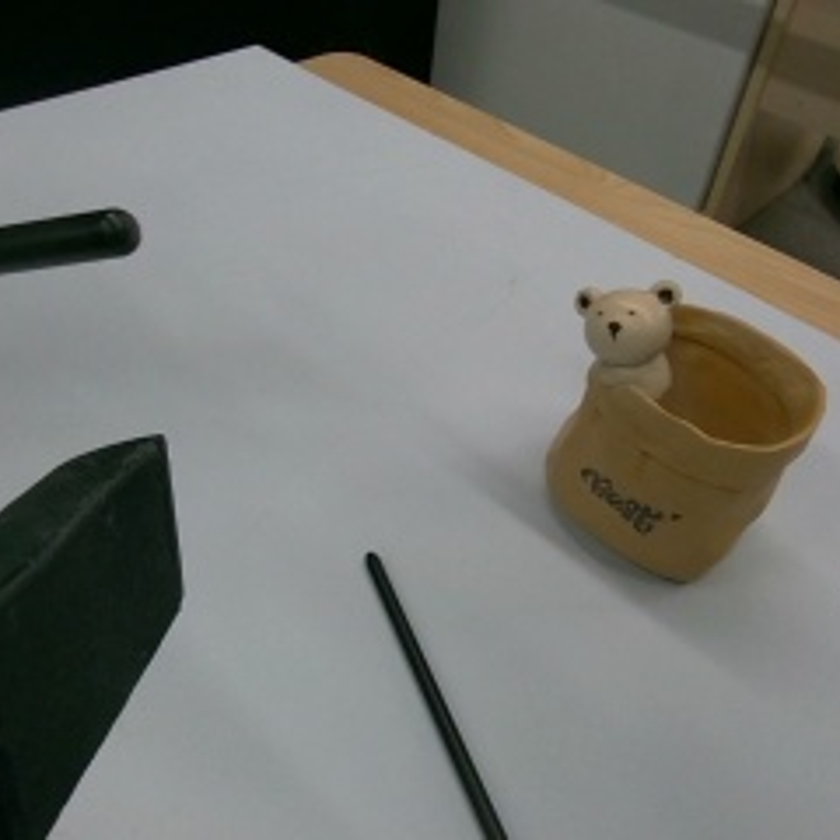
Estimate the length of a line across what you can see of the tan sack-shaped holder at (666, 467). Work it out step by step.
Actual size ≈ 9.5 cm
Edges: (607, 545), (751, 330)
Apparent size = sqrt((751 - 607)^2 + (545 - 330)^2) = 259 px
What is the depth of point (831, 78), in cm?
129.5
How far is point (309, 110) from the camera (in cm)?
55.2
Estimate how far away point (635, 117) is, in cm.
149.7
